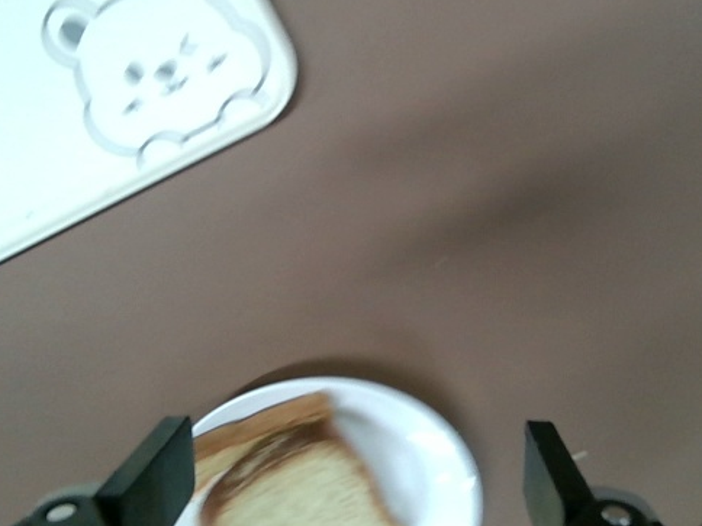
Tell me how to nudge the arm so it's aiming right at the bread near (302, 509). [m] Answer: left by 0.049 meters / down by 0.135 meters
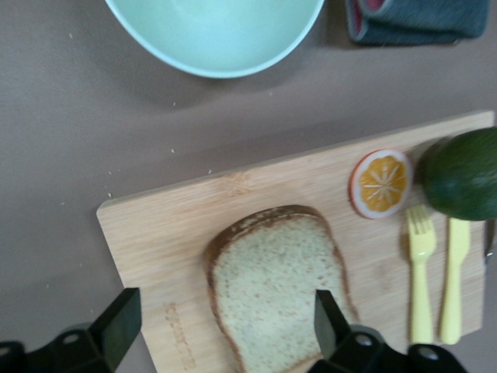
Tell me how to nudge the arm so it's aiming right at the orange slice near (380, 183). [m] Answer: right by 0.117 meters / up by 0.054 meters
